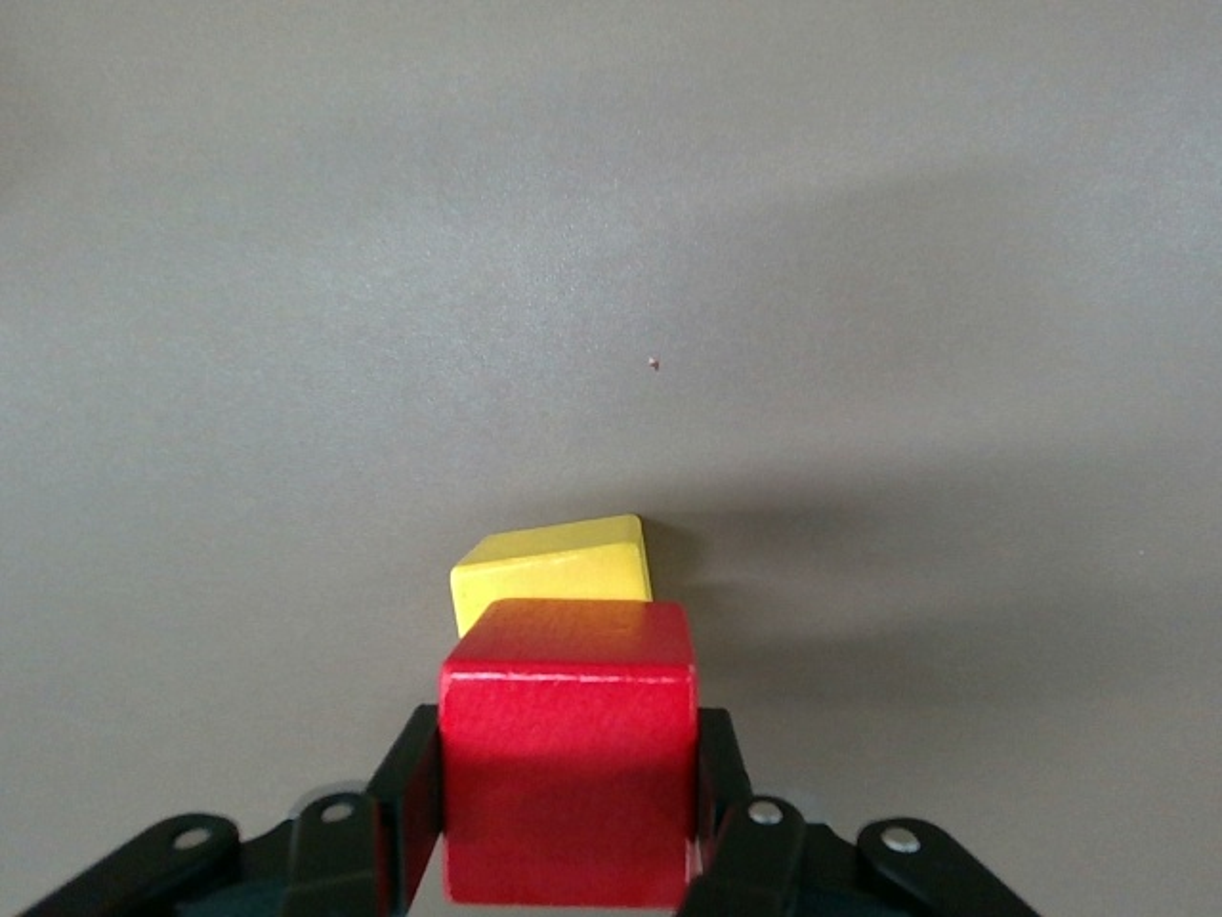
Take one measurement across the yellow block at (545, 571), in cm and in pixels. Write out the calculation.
True size ≈ 5.1 cm
Endpoints: (450, 590), (645, 553)
Size in pixels = √((645 − 450)² + (590 − 553)²) = 198 px
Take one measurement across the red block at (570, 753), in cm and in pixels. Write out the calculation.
True size ≈ 4.9 cm
Endpoints: (442, 750), (696, 756)
Size in pixels = √((696 − 442)² + (756 − 750)²) = 254 px
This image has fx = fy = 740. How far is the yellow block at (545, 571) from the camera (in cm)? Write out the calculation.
Depth = focal length × true size ÷ size in pixels = 740 × 5.1 ÷ 198 = 19.1 cm
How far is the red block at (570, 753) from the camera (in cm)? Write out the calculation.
Depth = focal length × true size ÷ size in pixels = 740 × 4.9 ÷ 254 = 14.3 cm
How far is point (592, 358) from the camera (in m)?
0.221
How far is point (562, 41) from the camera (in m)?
0.211
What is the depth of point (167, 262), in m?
0.223
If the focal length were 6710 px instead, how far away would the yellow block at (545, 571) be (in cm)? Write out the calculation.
Depth = focal length × true size ÷ size in pixels = 6710 × 5.1 ÷ 198 = 172.8 cm
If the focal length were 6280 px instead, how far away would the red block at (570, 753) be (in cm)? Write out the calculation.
Depth = focal length × true size ÷ size in pixels = 6280 × 4.9 ÷ 254 = 121.1 cm
